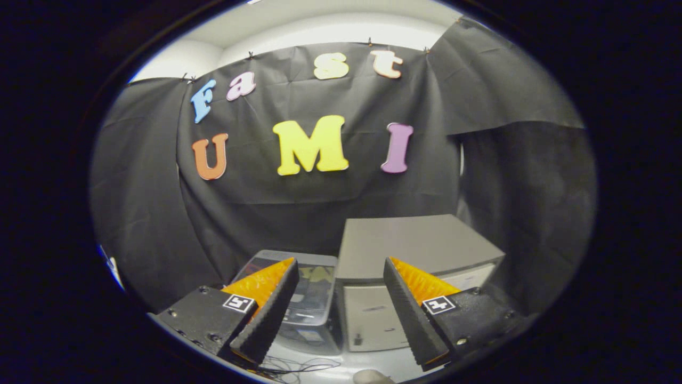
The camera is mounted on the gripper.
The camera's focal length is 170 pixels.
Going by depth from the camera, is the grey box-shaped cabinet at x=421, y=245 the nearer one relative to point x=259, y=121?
yes
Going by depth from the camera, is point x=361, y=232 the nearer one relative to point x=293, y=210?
yes
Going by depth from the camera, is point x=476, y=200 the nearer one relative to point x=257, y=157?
yes
